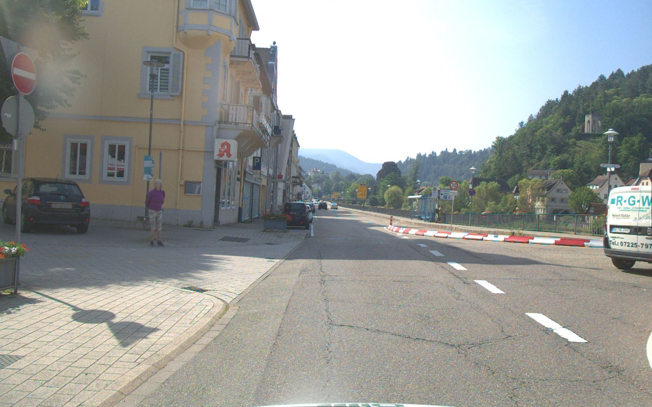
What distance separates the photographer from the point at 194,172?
72.6 ft

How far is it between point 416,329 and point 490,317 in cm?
135

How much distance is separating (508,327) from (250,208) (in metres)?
30.8

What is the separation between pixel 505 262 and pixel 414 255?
8.21 feet

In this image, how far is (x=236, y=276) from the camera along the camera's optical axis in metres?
10.7

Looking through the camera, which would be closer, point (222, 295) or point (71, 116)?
point (222, 295)

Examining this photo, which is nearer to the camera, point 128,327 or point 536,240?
point 128,327

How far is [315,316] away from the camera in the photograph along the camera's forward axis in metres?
7.04

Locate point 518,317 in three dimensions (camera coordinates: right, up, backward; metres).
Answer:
(2.44, -1.47, -7.17)

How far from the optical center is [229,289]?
30.2ft

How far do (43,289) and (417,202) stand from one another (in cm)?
5556

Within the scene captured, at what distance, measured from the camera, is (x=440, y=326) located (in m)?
6.74

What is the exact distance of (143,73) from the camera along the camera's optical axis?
22311mm

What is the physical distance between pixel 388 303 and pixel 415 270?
3.90 m

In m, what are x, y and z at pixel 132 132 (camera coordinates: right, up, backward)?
(-8.11, 2.65, -22.31)

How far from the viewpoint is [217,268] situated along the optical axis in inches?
455

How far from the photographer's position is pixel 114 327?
20.1 ft

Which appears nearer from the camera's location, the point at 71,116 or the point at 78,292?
the point at 78,292

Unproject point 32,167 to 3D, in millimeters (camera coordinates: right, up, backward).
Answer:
(-12272, 1269, -22508)

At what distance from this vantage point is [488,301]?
838 centimetres

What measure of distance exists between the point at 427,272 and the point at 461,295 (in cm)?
253

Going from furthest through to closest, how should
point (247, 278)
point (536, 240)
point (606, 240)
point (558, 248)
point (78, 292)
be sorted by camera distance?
point (536, 240), point (558, 248), point (606, 240), point (247, 278), point (78, 292)

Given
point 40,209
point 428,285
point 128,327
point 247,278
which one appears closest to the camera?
point 128,327
